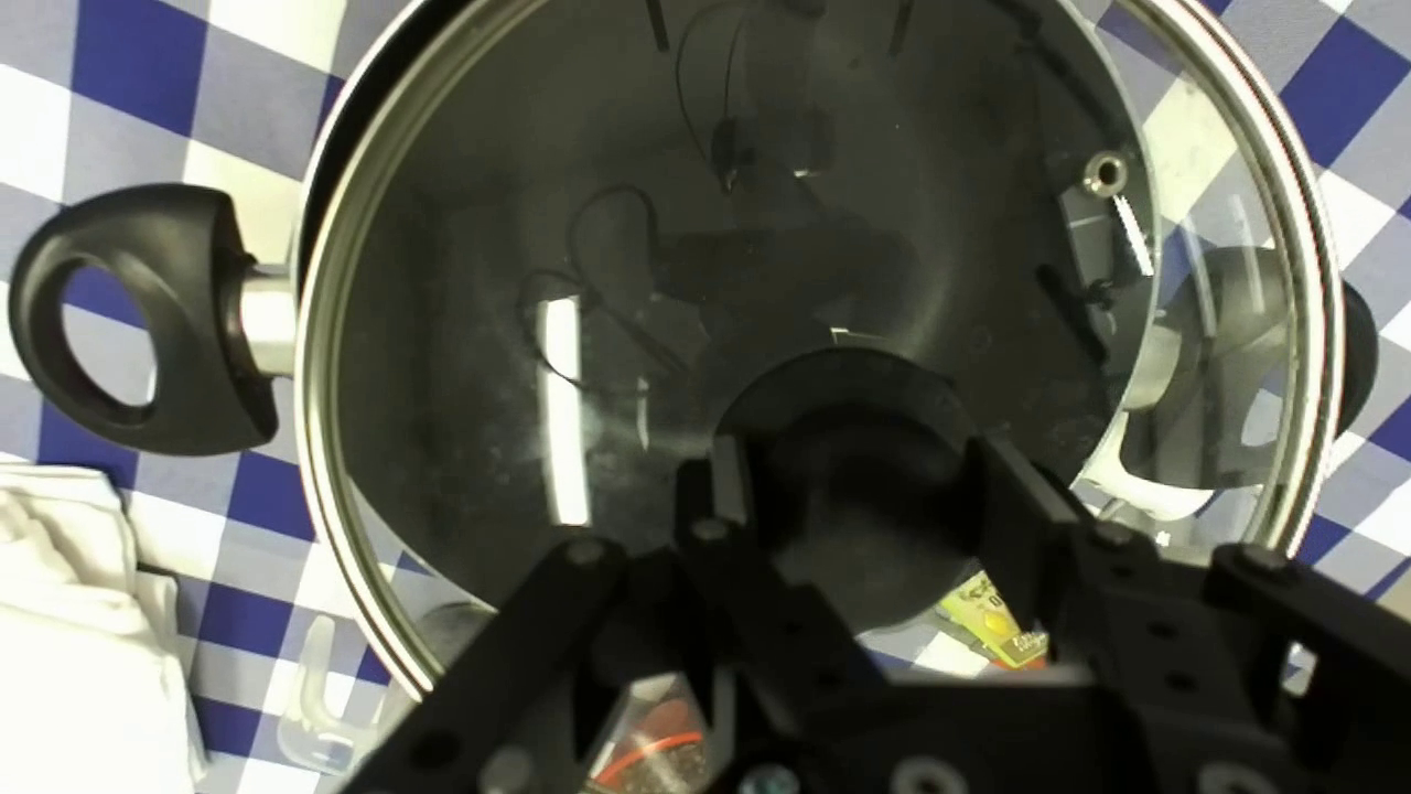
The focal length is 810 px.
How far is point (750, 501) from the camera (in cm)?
13.7
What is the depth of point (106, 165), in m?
0.30
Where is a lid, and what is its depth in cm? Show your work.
Location: (982, 189)
Edge pixels: (302, 369), (1314, 204)
Size in pixels = √((1314 - 302)² + (369 - 204)²) = 1025 px
True size ≈ 23.2 cm
Distance from the camera = focal length × true size / size in pixels = 810 × 23.2 / 1025 = 18.3 cm
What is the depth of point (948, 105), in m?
0.18
